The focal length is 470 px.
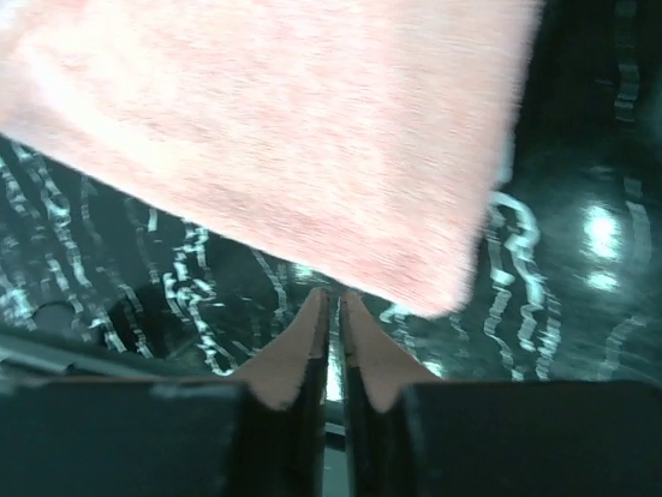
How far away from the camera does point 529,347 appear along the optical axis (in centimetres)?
22.7

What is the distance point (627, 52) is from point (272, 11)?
14.1 cm

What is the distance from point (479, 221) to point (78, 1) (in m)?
0.236

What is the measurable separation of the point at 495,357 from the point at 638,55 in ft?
0.485

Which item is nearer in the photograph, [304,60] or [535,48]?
[535,48]

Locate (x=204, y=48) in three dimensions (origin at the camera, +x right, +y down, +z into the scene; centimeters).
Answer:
(-6.1, -9.7, 22.7)

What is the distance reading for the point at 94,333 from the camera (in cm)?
42.7

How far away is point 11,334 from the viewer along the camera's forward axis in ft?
1.694

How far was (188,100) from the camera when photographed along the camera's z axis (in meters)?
0.243

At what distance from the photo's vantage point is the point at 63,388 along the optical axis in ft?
0.111

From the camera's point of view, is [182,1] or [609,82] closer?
[609,82]

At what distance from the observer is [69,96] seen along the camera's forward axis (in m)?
0.281

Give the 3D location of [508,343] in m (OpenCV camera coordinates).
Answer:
(0.088, 0.047, 0.231)

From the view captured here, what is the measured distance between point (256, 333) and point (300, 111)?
16.3cm

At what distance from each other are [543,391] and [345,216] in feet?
0.642

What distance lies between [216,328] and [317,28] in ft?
0.719

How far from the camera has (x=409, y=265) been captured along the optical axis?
219 millimetres

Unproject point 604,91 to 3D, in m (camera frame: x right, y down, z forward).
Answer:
(0.100, -0.057, 0.168)

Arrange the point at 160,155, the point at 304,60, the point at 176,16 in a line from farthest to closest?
the point at 160,155 → the point at 176,16 → the point at 304,60

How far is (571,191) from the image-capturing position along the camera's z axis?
0.617 ft

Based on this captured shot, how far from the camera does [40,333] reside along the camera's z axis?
0.480 meters

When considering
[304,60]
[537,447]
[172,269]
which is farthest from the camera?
[172,269]
